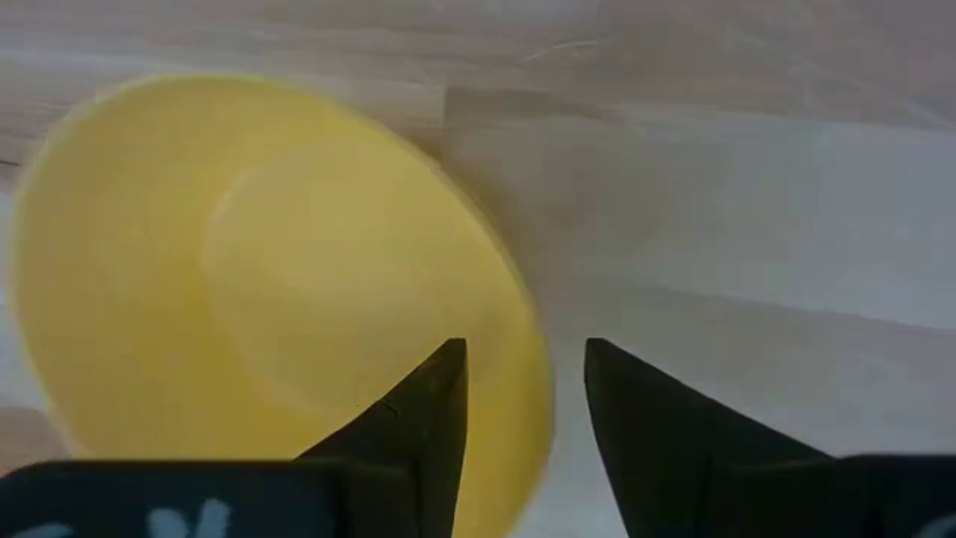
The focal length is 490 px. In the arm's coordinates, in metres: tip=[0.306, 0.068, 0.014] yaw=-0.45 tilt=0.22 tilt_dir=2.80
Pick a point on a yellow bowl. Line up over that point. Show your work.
Yellow bowl: pixel (257, 254)
Where the gripper would land: (536, 318)
Gap right in the picture ≈ -0.081 m
Gap up in the picture ≈ 0.010 m
Picture right, in the arm's axes = (cos(yaw), sin(yaw)) = (cos(-0.45), sin(-0.45)) = (0.900, -0.435)
Picture up, in the arm's axes = (-sin(yaw), cos(yaw)) = (0.435, 0.900)
Move = gap right * picture right + gap up * picture up = -0.081 * (0.900, -0.435) + 0.010 * (0.435, 0.900) = (-0.069, 0.044) m
Goal = tip + move = (0.306, 0.068) + (-0.069, 0.044) = (0.237, 0.112) m
Distance to move = sqrt((-0.069)^2 + 0.044^2) = 0.082 m
Lined up already (within 0.02 m)? 0.082 >= 0.02, so no
